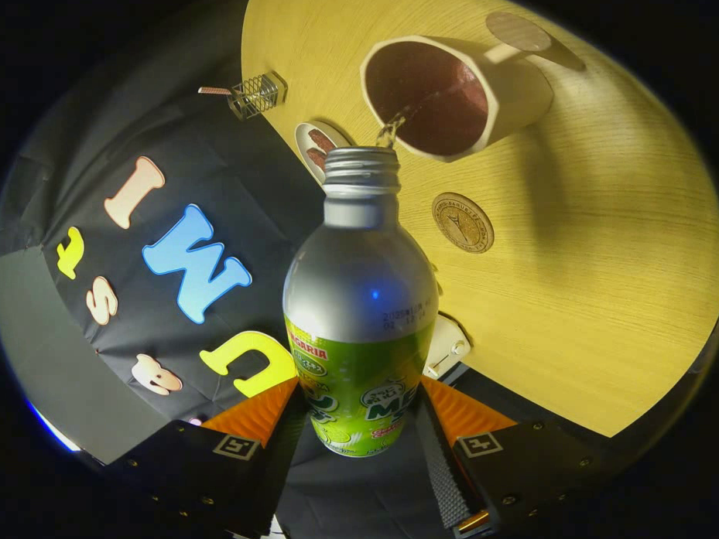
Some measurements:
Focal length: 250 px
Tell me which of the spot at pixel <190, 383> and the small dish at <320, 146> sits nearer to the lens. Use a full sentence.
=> The nearer to the camera, of the spot at pixel <190, 383> and the small dish at <320, 146>, is the small dish at <320, 146>.
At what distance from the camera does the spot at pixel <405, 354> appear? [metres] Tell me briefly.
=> The spot at pixel <405, 354> sits 0.089 meters from the camera.
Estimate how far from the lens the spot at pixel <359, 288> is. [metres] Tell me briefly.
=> The spot at pixel <359, 288> sits 0.079 meters from the camera.
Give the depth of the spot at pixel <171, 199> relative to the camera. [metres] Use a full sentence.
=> The spot at pixel <171, 199> is at a depth of 0.611 meters.
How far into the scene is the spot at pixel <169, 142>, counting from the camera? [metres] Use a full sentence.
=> In this image, the depth of the spot at pixel <169, 142> is roughly 0.559 meters.
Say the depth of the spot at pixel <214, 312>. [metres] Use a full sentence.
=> The range from the camera to the spot at pixel <214, 312> is 0.707 meters.
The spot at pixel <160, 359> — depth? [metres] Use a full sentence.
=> Along the camera's viewing axis, the spot at pixel <160, 359> is 0.663 meters out.
